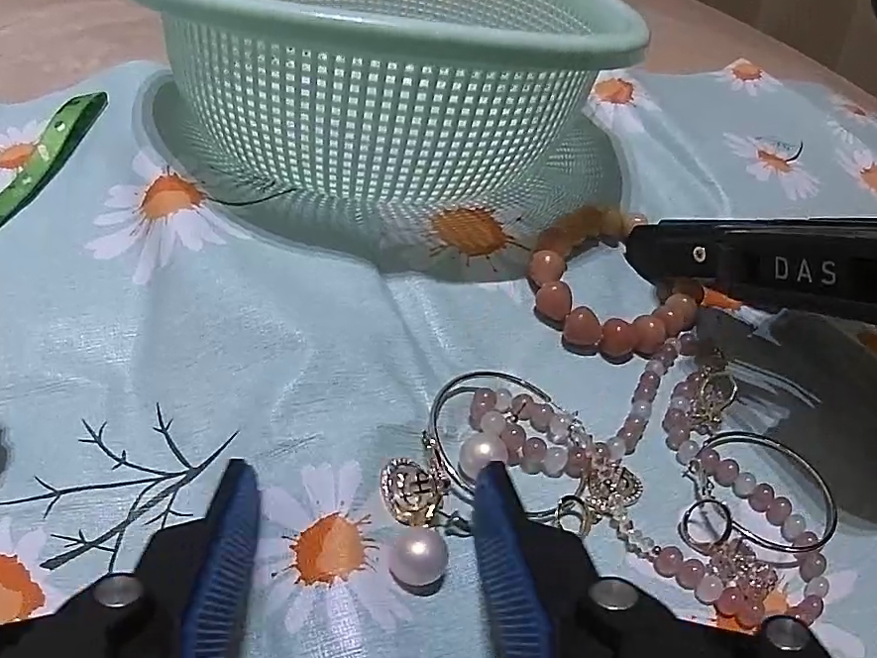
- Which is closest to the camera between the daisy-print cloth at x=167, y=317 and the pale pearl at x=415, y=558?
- the pale pearl
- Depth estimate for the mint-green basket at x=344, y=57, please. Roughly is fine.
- 6 inches
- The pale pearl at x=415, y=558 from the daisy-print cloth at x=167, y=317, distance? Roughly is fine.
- 4 inches
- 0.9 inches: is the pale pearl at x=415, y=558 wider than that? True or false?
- false
